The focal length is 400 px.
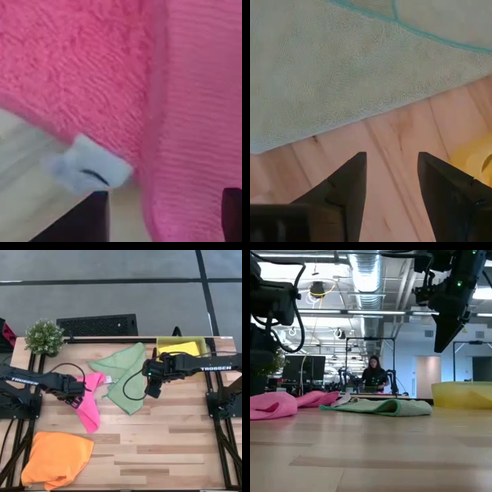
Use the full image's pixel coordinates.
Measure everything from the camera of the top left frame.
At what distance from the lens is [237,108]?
0.112 m

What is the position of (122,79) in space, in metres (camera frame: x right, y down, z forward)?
(0.000, -0.012, 0.121)

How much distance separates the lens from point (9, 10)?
0.403 feet

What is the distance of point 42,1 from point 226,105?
0.062 m

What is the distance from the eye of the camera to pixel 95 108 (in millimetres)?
124

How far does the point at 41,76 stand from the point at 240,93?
0.198 ft

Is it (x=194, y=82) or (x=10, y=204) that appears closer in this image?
(x=194, y=82)

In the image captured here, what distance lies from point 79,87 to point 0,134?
32 millimetres

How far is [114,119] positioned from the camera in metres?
0.124

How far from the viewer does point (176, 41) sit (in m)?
0.112

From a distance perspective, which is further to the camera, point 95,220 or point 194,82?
point 194,82

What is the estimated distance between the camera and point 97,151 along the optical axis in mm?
126

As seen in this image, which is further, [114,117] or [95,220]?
[114,117]

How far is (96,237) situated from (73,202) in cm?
5.1

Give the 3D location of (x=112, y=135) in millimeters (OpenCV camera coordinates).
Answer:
(-3, 5, 125)

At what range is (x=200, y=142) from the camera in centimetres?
11.6

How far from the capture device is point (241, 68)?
10.9 centimetres
